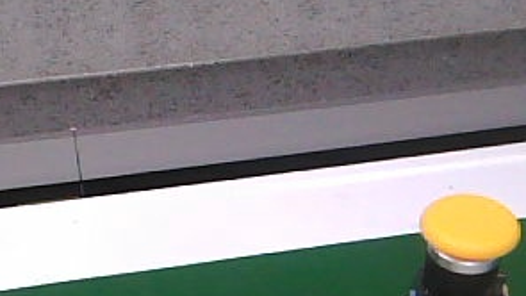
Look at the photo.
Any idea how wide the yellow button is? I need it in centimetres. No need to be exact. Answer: 4 cm
